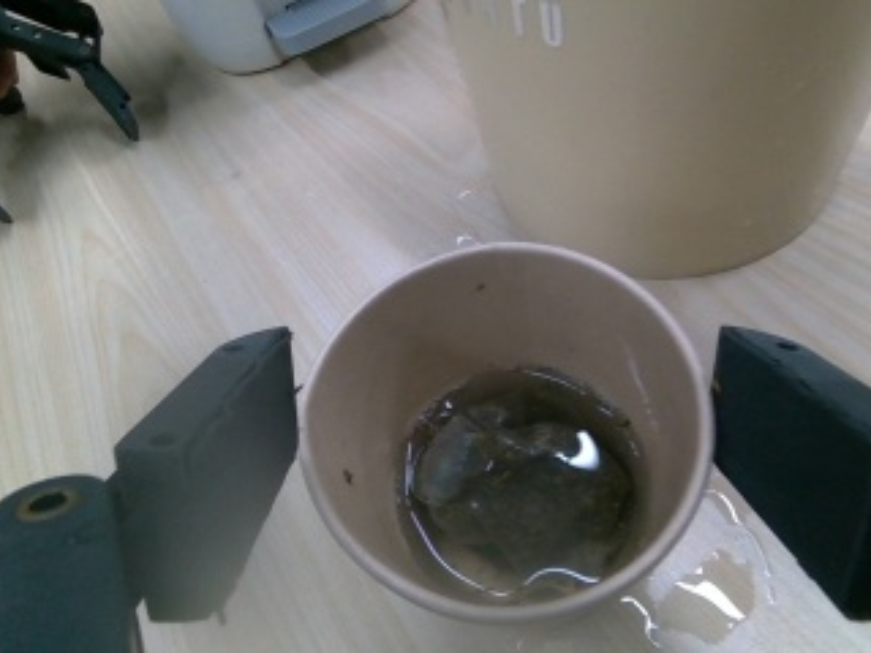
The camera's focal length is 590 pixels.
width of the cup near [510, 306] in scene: 7.1 cm
